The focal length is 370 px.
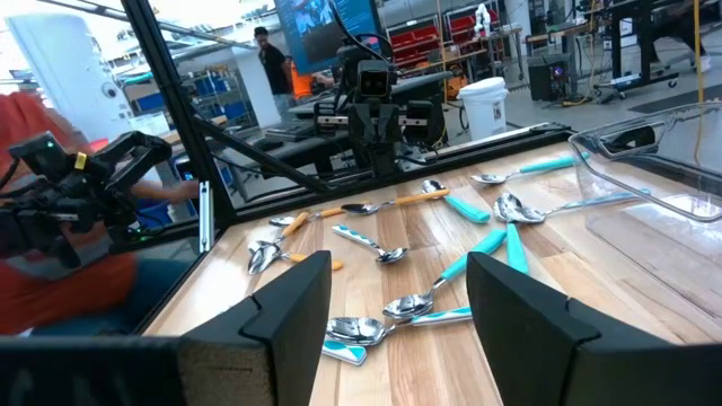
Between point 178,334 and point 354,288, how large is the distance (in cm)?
22.7

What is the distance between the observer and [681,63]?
13.077 feet

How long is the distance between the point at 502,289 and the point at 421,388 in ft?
0.787

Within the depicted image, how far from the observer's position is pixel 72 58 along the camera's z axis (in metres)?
3.165

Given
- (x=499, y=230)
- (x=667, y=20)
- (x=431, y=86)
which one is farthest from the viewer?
(x=667, y=20)

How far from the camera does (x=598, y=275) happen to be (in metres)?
0.351

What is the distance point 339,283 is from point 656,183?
436mm

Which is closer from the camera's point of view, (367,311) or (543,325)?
(543,325)

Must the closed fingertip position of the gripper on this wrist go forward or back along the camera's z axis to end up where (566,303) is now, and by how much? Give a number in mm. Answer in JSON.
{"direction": "back", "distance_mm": 37}

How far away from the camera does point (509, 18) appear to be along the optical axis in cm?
480.3

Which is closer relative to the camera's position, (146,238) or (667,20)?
(146,238)

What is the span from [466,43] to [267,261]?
4.936 metres

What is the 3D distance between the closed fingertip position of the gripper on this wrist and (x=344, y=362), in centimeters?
26.0

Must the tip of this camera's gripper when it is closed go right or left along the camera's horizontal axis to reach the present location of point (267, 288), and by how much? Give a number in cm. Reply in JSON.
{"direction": "left", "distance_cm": 3.2}

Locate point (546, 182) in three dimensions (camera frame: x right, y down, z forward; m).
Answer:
(0.285, -0.036, 0.575)

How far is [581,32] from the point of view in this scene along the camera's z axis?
4338 mm

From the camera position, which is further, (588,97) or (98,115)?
(588,97)

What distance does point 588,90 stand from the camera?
4.357 metres

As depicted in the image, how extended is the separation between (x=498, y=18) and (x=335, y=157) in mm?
4709

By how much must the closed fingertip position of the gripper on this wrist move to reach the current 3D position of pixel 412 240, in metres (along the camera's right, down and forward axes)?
(0.054, 0.032, 0.407)

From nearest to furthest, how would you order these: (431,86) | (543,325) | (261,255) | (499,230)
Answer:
(543,325) < (499,230) < (261,255) < (431,86)

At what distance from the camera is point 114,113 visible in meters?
3.465

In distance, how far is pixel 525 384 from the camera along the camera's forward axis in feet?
0.245

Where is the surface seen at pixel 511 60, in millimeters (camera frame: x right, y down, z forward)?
(2020, -2011, 5044)

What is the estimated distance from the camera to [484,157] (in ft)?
2.448

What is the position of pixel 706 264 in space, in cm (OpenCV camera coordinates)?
(30.6, 5.4, 32.5)
